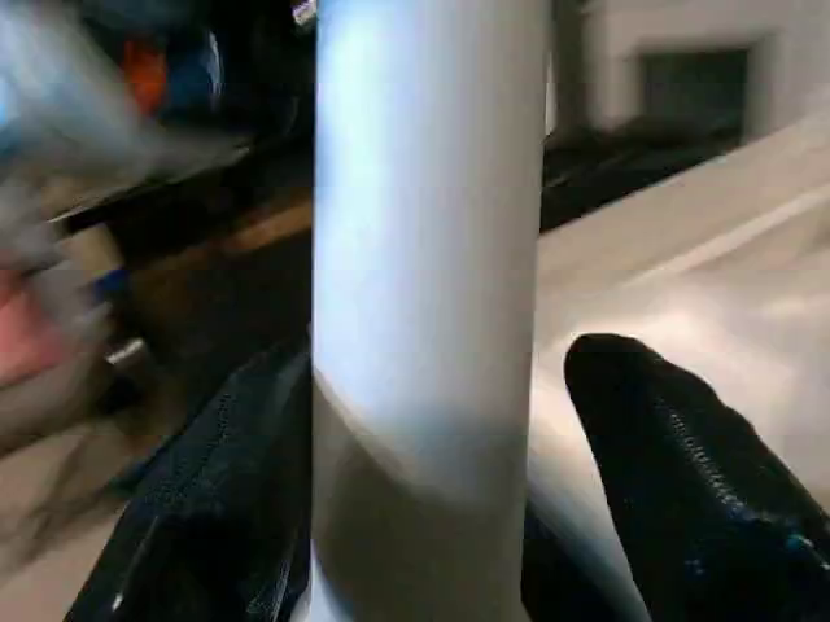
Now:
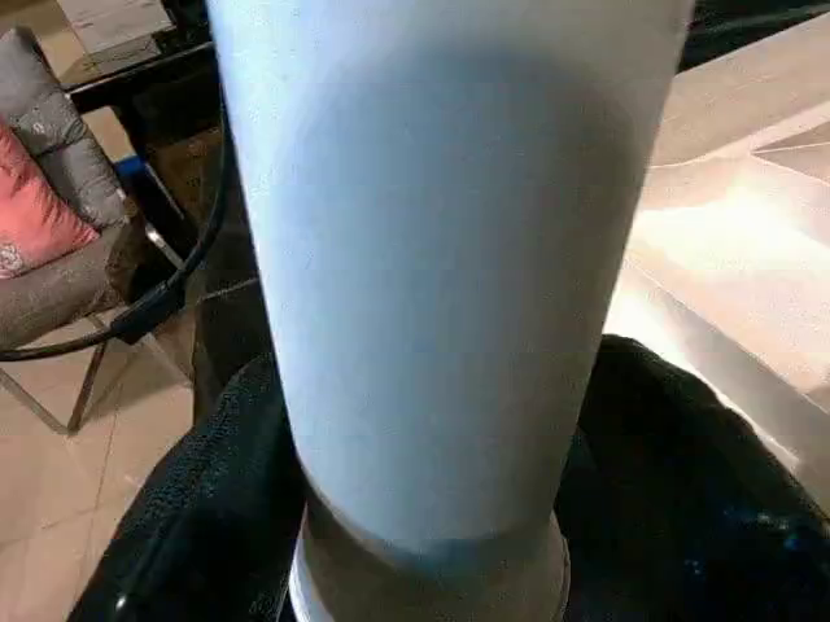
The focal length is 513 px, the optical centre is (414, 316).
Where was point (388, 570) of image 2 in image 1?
out of view
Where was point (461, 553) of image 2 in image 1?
out of view
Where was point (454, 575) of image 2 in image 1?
out of view
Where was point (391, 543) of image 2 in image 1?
out of view
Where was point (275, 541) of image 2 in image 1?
on the gripper
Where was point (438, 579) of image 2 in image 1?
out of view
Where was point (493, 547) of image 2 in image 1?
out of view
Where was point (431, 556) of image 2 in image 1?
out of view
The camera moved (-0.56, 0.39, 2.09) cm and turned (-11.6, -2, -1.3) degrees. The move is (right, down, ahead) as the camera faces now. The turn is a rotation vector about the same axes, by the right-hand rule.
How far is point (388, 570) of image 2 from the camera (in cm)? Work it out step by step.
Match in image 1: out of view, so can't triangulate
Depth ≈ 7.8 cm
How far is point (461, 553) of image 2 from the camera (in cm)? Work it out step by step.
Match in image 1: out of view, so can't triangulate
Depth ≈ 7.6 cm
